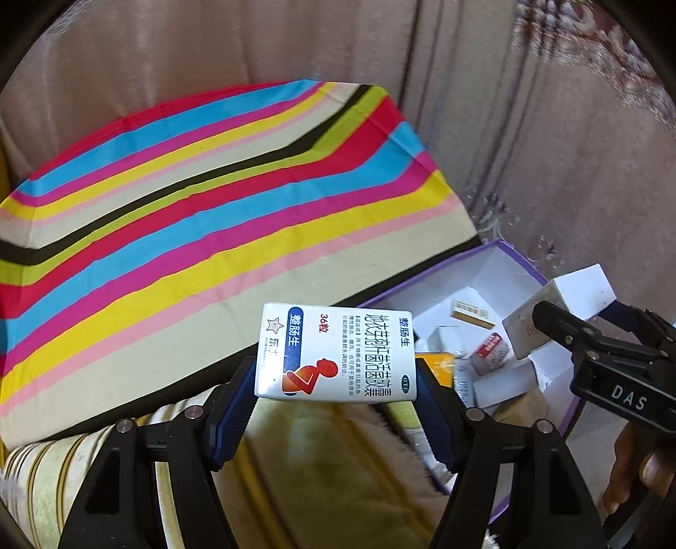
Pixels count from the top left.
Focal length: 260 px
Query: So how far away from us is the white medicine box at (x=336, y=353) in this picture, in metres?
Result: 0.10 m
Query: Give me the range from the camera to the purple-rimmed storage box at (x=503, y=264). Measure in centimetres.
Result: 35 cm
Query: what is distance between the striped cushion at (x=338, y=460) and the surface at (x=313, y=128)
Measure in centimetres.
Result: 56 cm
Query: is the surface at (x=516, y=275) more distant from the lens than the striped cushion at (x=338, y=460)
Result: Yep
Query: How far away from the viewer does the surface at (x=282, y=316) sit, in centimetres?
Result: 11 cm
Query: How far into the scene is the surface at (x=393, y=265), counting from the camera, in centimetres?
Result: 29 cm
